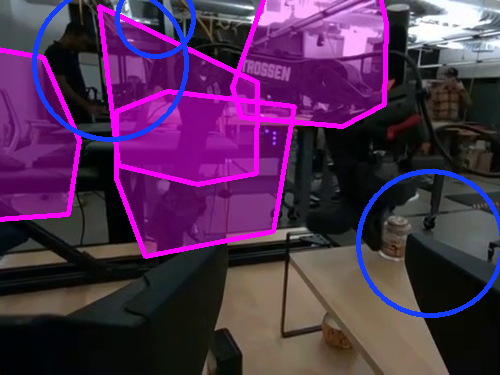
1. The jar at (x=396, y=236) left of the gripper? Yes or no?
No.
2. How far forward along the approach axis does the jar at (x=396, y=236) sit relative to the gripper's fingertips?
0.35m.
